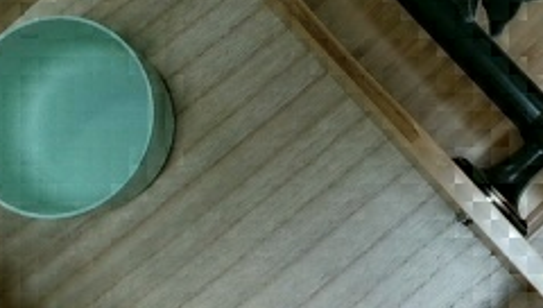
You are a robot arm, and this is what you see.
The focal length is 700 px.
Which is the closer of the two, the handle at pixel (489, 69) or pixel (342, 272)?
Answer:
handle at pixel (489, 69)
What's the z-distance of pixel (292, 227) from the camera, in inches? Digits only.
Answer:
16.7
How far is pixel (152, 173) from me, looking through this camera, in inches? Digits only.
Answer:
16.6
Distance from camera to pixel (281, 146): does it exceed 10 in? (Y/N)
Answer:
Y.
